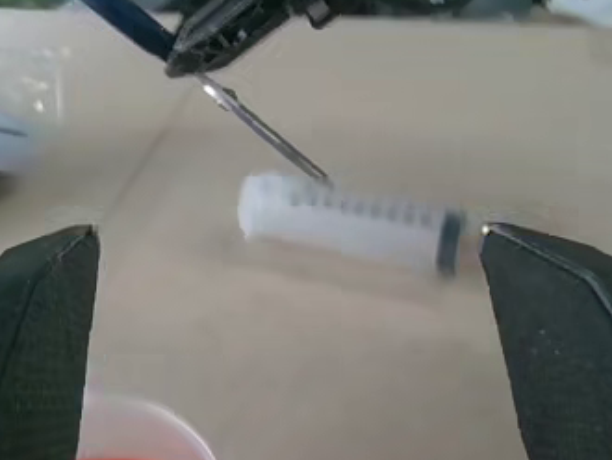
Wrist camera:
Question: Pixel x=225, y=279 — depth?
[1] 40.4 centimeters
[2] 87.3 centimeters
[3] 188.8 centimeters
[4] 408.4 centimeters
Answer: 1

Question: I need to know if pixel x=91, y=275 is closer than 20 centimeters to the camera.
[1] No
[2] Yes
Answer: 2

Question: In the actual world, pixel x=331, y=318 is how far from pixel x=186, y=156?
[1] 37.6 centimeters
[2] 17.7 centimeters
Answer: 2

Question: Identify the one closer to the camera: pixel x=345, y=381 or pixel x=186, y=156.
[1] pixel x=345, y=381
[2] pixel x=186, y=156
Answer: 1

Question: How far away does pixel x=357, y=332 sit from the point where this was shot?
[1] 37.3 centimeters
[2] 63.0 centimeters
Answer: 1

